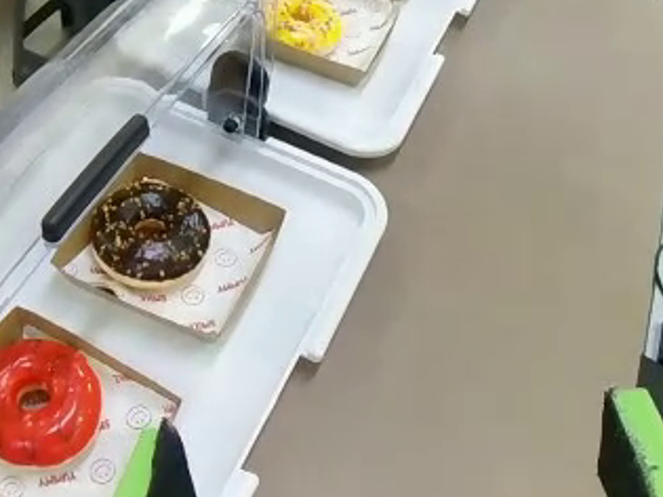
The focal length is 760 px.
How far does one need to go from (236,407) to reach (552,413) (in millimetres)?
249

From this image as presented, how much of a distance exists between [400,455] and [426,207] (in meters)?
0.239

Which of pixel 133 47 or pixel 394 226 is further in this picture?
pixel 394 226

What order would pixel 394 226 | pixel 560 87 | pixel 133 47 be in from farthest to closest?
pixel 560 87 > pixel 394 226 > pixel 133 47

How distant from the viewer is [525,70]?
32.70 inches

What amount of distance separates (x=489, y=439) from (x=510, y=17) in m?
0.545

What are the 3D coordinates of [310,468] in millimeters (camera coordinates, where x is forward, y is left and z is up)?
(526, 15, -156)

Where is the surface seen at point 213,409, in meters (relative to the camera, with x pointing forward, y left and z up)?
(0.531, 0.083, -0.115)

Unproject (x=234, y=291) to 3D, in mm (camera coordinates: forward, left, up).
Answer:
(590, 75, -34)

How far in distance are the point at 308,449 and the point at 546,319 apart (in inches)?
9.41

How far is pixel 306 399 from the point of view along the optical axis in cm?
55.7

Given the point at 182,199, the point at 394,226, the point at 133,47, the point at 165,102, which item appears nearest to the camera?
the point at 165,102

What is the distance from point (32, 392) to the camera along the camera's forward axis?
496mm

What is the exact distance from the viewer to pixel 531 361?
2.002 ft

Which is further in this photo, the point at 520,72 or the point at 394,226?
the point at 520,72

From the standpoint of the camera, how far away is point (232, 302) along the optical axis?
0.584 m

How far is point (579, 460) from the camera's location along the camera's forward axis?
1.852 ft

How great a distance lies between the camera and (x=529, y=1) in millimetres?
919

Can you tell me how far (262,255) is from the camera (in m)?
0.602

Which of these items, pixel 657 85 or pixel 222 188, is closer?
pixel 222 188

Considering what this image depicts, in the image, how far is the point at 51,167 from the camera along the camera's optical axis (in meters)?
0.417

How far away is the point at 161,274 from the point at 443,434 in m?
0.242

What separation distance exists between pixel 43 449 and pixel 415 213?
0.377 metres
